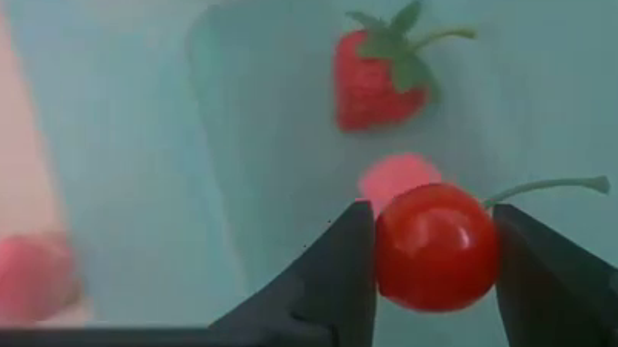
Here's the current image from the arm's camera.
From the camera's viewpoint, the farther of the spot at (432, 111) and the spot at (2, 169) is the spot at (2, 169).
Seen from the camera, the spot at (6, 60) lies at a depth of 21 centimeters.
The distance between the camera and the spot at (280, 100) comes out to 18 centimeters.
